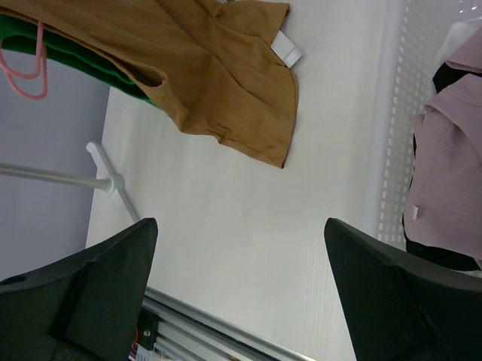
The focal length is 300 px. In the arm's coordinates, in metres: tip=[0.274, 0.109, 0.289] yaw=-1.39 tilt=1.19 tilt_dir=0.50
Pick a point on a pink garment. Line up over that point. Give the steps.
Pink garment: pixel (442, 214)
Going straight down, the gripper lands at: (380, 235)
Offset right in the image: about 0.074 m
Offset up in the image: about 0.012 m
Image right, in the arm's axes = (cos(yaw), sin(yaw)) = (cos(-1.39), sin(-1.39)) = (0.180, -0.984)
Image up, in the arm's axes = (-sin(yaw), cos(yaw)) = (0.984, 0.180)
Move = offset right * image right + offset up * image up = 0.074 * (0.180, -0.984) + 0.012 * (0.984, 0.180) = (0.025, -0.071) m
Target = tip + move = (0.274, 0.109) + (0.025, -0.071) = (0.299, 0.038) m
Length of the move = sqrt(0.025^2 + (-0.071)^2) = 0.075 m
Lined up already (within 0.02 m)? 0.075 >= 0.02, so no
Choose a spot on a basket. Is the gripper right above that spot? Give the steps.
Basket: pixel (417, 25)
Going straight down, the gripper lands at: (380, 235)
Offset right in the image: about 0.076 m
Offset up in the image: about 0.209 m
Image right, in the arm's axes = (cos(yaw), sin(yaw)) = (cos(-1.39), sin(-1.39)) = (0.180, -0.984)
Image up, in the arm's axes = (-sin(yaw), cos(yaw)) = (0.984, 0.180)
Move = offset right * image right + offset up * image up = 0.076 * (0.180, -0.984) + 0.209 * (0.984, 0.180) = (0.219, -0.037) m
Target = tip + move = (0.274, 0.109) + (0.219, -0.037) = (0.493, 0.072) m
Length of the move = sqrt(0.219^2 + (-0.037)^2) = 0.222 m
Lined up (within 0.02 m)? 0.222 >= 0.02, so no
